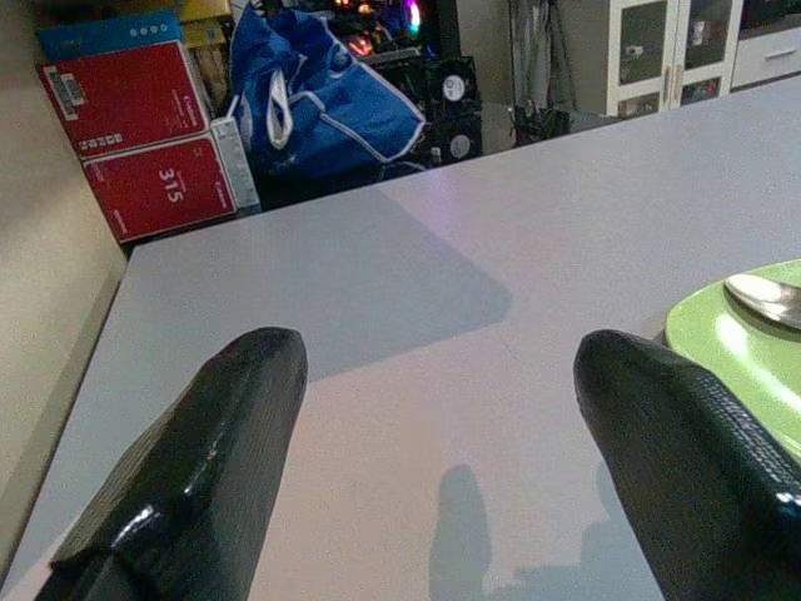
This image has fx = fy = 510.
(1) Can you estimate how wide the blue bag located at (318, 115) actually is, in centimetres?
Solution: ~28.3 centimetres
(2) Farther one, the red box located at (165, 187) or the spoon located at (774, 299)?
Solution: The red box
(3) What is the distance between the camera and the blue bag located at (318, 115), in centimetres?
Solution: ~72.2 centimetres
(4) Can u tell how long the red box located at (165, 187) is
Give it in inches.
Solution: ~6.0 inches
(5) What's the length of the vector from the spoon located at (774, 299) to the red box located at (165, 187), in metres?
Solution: ~0.635 metres
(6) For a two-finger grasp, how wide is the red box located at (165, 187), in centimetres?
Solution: ~10.0 centimetres
